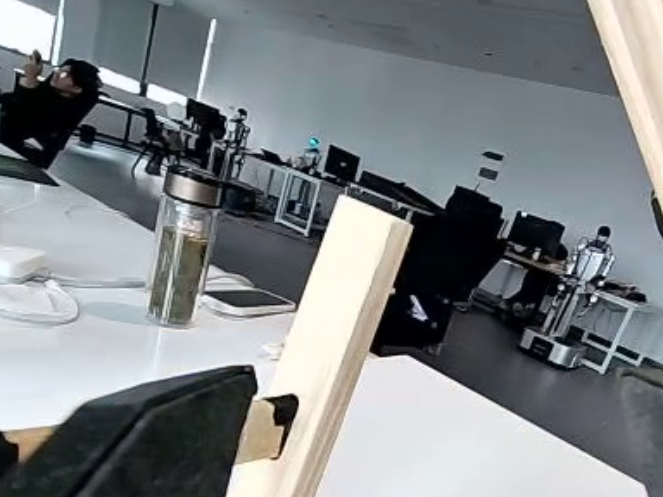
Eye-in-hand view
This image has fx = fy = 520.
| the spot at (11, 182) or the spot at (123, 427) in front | The spot at (123, 427) |
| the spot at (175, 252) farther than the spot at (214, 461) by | 59.5 centimetres |
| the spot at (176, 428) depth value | 7.2 centimetres |
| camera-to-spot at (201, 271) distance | 69.7 centimetres |
